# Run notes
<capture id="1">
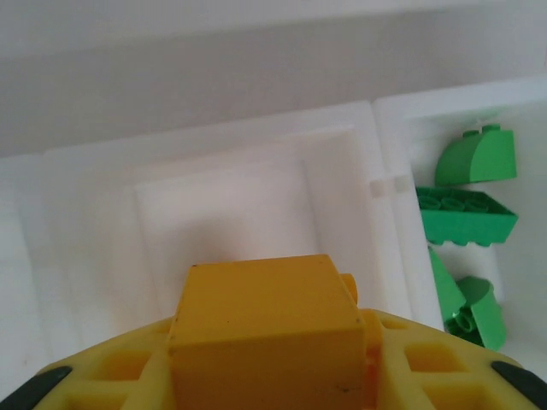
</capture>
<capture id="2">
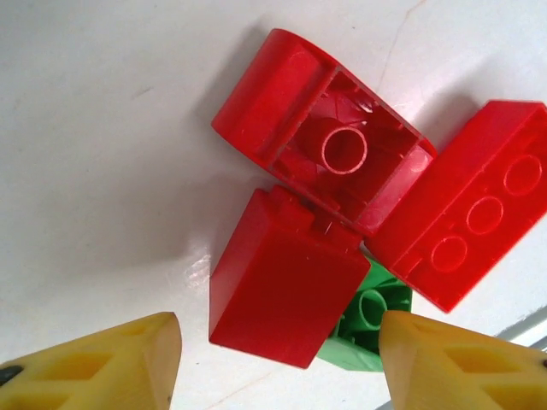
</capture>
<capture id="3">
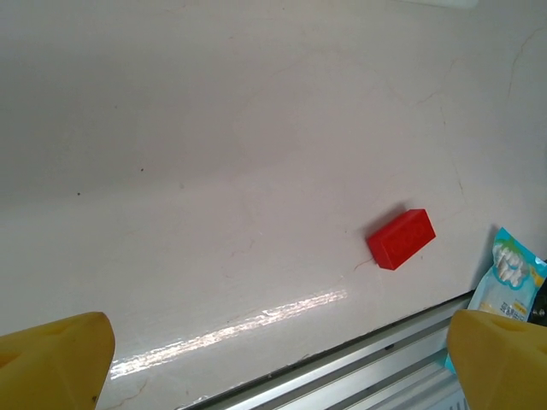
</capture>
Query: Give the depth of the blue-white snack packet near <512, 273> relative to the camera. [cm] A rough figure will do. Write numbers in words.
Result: thirty-nine centimetres
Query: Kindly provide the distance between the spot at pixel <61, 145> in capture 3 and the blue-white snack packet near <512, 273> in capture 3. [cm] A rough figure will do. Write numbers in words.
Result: forty-seven centimetres
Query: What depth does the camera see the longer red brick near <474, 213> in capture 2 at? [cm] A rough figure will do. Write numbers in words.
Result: ten centimetres
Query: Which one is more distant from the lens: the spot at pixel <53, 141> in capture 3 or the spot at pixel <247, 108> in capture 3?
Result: the spot at pixel <247, 108> in capture 3
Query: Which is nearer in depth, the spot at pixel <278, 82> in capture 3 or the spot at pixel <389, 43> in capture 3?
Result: the spot at pixel <278, 82> in capture 3
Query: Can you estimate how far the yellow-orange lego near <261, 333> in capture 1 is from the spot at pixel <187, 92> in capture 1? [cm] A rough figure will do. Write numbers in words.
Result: seventeen centimetres
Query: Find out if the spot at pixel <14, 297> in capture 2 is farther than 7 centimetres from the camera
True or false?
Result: true
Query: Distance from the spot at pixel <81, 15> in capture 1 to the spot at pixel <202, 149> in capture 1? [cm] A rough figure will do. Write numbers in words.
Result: fourteen centimetres
